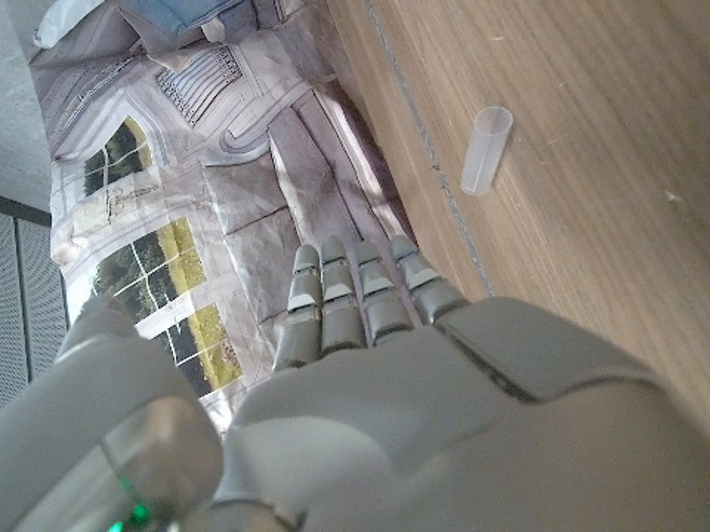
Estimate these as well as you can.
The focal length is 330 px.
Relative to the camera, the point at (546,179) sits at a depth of 21.3 centimeters.
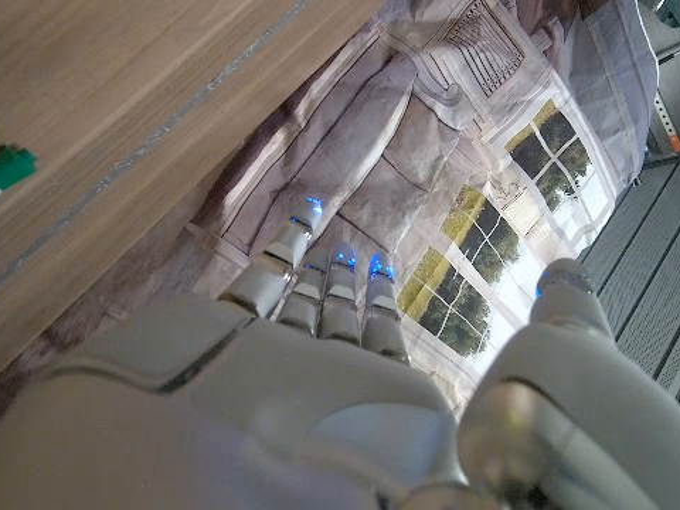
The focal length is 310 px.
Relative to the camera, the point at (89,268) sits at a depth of 51.6 centimeters.
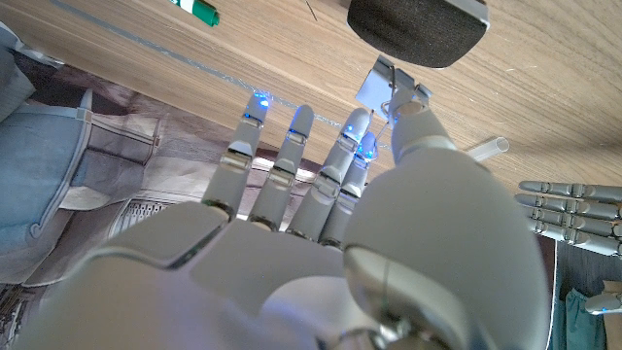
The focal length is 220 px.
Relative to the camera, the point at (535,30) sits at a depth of 18.7 centimeters.
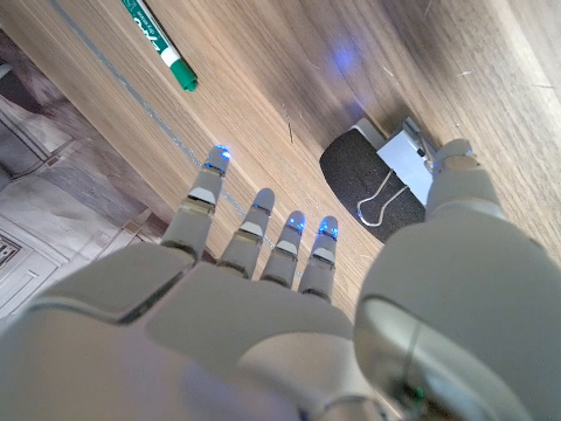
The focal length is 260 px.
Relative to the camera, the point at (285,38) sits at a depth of 20.4 centimeters.
